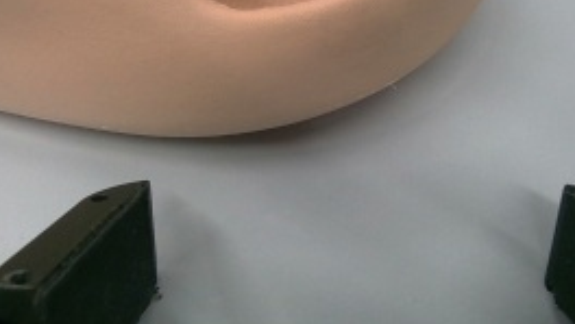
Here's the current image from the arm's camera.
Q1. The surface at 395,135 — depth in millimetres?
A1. 123 mm

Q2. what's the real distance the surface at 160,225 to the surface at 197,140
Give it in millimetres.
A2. 24 mm

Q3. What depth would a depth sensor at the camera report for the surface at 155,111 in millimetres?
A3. 103 mm

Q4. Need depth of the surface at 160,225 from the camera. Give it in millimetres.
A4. 114 mm

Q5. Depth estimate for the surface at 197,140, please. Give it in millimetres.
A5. 125 mm

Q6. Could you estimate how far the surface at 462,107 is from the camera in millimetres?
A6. 126 mm

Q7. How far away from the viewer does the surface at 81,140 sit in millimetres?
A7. 127 mm

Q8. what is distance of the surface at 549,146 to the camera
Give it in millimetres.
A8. 119 mm

